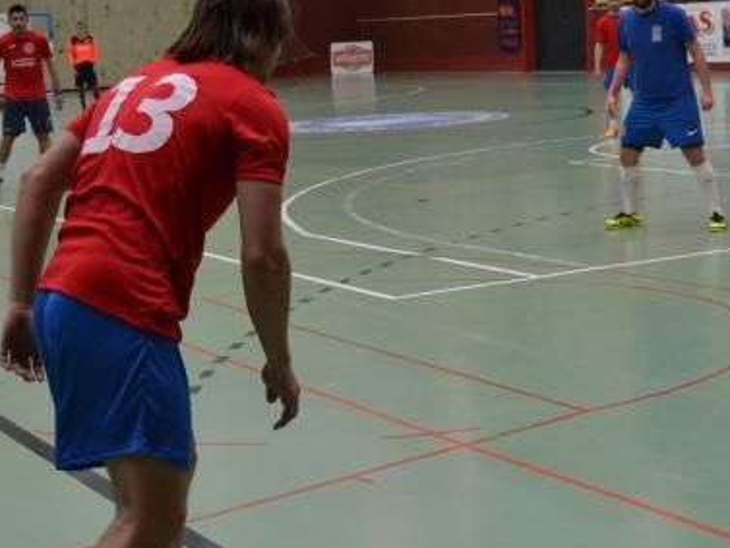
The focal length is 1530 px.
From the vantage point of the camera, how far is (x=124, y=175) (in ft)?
11.8

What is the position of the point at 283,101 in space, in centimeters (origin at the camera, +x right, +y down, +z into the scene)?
(-169, -361, 3220)

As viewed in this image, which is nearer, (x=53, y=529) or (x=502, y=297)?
(x=53, y=529)

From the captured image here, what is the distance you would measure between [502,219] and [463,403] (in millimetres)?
6010

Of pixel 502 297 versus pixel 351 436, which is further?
pixel 502 297

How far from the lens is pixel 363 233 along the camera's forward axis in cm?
1263

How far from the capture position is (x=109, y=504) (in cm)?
585

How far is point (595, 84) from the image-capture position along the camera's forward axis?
31943 mm

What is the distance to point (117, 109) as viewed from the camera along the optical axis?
3.65 meters

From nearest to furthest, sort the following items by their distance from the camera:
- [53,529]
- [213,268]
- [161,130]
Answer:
[161,130] → [53,529] → [213,268]

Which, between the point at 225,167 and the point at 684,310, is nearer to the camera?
the point at 225,167

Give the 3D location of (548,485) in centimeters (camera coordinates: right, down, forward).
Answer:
(69, 79, 571)

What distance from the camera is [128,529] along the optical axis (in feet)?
11.9

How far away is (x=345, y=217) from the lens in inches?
538

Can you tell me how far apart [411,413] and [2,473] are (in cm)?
178

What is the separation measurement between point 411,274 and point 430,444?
14.0 ft

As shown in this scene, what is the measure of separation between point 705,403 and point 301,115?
72.7ft

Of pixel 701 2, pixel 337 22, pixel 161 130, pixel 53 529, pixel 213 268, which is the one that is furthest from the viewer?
pixel 337 22

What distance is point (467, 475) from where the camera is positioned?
5901 millimetres

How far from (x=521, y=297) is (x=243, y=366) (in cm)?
214

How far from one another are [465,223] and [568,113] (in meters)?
12.1

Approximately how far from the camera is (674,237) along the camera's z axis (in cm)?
1145

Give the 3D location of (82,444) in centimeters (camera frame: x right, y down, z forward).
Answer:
(-65, 40, 360)
